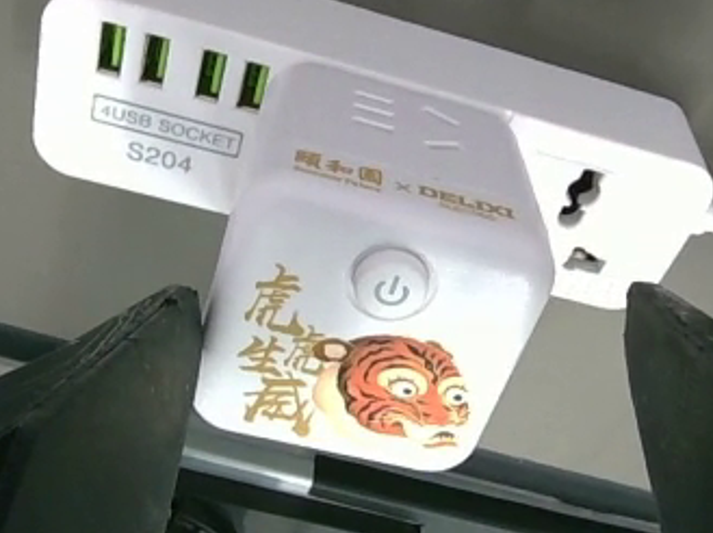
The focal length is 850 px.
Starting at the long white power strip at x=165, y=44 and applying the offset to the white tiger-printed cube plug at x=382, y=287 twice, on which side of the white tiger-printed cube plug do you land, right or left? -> right
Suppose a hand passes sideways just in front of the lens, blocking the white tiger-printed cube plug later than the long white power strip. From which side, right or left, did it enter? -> left
